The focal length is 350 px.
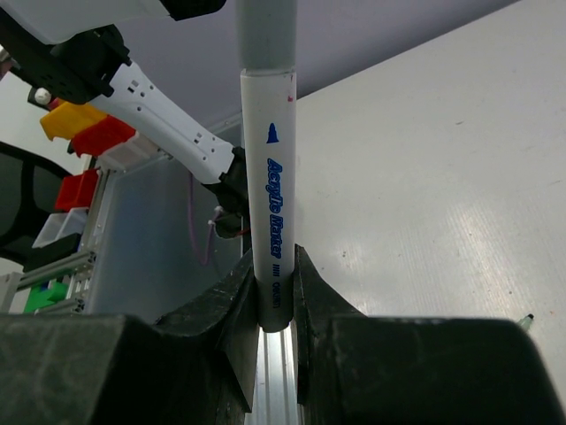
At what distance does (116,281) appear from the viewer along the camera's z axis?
2.512 ft

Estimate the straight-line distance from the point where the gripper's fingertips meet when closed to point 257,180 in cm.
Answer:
6.3

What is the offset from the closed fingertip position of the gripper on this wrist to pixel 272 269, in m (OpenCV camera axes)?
(0.000, 0.000, -0.040)

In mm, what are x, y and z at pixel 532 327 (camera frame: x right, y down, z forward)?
(277, 132, 391)

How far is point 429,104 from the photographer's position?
1.974 feet

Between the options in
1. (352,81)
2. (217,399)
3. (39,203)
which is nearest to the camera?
(217,399)

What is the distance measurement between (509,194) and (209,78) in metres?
0.62

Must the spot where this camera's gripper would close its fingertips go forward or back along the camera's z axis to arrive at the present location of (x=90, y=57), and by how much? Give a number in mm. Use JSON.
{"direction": "forward", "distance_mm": 230}

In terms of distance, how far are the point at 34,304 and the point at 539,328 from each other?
3.467 ft

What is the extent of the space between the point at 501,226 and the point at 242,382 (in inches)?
18.58

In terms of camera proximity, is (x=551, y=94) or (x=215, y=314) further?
(x=551, y=94)

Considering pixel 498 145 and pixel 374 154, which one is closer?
pixel 498 145

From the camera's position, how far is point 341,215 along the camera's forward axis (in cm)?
58.0

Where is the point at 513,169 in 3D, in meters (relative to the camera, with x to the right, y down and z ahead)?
(0.314, -0.058, 0.482)

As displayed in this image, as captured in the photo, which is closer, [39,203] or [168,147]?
[168,147]

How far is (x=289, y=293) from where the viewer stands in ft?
0.38

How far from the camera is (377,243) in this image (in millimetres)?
527

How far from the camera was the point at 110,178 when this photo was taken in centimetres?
97.9

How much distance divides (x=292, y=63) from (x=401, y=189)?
1.653 ft

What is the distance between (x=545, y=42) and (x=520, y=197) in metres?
0.29

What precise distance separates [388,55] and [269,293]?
29.51 inches

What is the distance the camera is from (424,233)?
0.50 meters

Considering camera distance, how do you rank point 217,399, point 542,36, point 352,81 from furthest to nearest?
point 352,81 → point 542,36 → point 217,399

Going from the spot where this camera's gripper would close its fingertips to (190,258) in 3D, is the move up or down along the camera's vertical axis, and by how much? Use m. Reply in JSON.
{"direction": "down", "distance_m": 0.077}

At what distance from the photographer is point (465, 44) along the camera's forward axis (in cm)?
62.5

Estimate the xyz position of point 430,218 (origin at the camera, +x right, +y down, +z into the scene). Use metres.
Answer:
(0.206, 0.011, 0.506)

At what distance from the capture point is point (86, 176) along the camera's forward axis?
50.99 inches
